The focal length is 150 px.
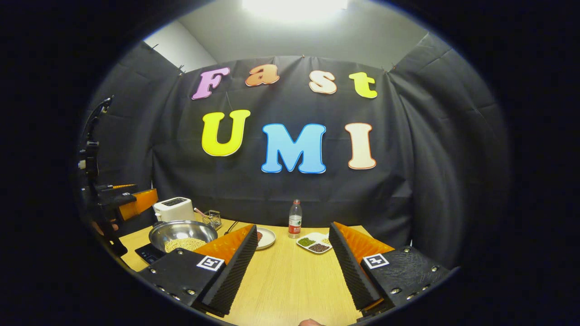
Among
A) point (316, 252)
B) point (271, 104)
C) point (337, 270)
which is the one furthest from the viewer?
point (271, 104)

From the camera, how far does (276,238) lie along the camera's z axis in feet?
2.033

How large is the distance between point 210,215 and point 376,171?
0.957 meters

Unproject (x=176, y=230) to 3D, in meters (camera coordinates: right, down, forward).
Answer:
(-0.431, 0.274, 0.368)

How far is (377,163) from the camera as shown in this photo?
71.5 centimetres

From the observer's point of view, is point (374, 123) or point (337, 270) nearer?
point (337, 270)

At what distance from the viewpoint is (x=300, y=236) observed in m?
0.641

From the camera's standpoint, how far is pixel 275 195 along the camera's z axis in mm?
776

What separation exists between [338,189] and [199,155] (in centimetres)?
87.6

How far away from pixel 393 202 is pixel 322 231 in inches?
17.75

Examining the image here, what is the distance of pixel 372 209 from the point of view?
2.293 feet

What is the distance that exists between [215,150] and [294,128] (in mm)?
490

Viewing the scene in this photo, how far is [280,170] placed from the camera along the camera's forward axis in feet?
2.561

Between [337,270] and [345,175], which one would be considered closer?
[337,270]

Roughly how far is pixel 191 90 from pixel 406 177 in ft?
5.282

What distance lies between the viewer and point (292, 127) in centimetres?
78.6

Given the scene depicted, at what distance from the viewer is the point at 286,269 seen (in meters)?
0.387

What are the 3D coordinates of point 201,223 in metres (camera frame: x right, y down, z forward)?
(-0.334, 0.244, 0.430)

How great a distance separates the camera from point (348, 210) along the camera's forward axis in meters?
0.725

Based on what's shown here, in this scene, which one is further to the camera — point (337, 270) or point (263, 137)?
point (263, 137)

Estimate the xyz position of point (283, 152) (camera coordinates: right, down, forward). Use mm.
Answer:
(-40, -84, 783)

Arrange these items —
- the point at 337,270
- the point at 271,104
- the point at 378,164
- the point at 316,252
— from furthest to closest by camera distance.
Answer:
the point at 271,104 > the point at 378,164 > the point at 316,252 > the point at 337,270

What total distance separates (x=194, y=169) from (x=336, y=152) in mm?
876
